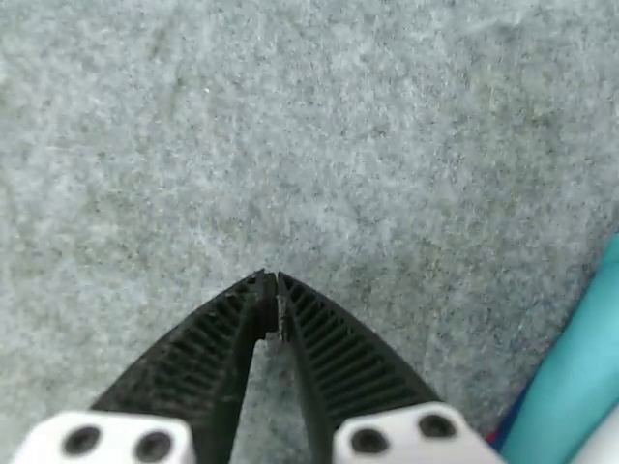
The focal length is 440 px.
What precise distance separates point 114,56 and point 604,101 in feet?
0.556

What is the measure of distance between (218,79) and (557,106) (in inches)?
4.63

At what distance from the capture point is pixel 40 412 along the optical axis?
0.446ft

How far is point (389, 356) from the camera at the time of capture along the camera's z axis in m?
0.097

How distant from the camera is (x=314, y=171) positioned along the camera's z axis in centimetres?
14.8

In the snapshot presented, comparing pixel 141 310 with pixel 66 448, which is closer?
pixel 66 448

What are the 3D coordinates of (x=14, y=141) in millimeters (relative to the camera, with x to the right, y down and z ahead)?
(-93, -27, 142)

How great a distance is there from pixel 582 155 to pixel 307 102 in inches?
3.85

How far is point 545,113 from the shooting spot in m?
0.153

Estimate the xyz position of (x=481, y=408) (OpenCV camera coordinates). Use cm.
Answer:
(5.9, 6.2, 14.8)

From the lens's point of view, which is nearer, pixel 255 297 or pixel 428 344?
pixel 255 297

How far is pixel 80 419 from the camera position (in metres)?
0.075

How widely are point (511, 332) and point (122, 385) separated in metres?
0.123

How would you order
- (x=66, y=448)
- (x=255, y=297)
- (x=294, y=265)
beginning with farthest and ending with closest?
(x=294, y=265) > (x=255, y=297) > (x=66, y=448)

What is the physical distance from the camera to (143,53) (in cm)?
14.6

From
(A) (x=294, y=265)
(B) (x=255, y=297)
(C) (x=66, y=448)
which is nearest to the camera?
(C) (x=66, y=448)

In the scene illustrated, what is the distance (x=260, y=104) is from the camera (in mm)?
147

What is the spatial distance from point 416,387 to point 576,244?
10.0 centimetres

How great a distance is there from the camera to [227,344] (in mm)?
101

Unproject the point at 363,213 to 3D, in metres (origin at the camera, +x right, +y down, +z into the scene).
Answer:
(0.020, -0.004, 0.148)

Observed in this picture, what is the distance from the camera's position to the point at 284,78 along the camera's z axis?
0.148m

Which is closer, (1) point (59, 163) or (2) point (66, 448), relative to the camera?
(2) point (66, 448)

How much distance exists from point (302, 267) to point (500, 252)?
0.068 m
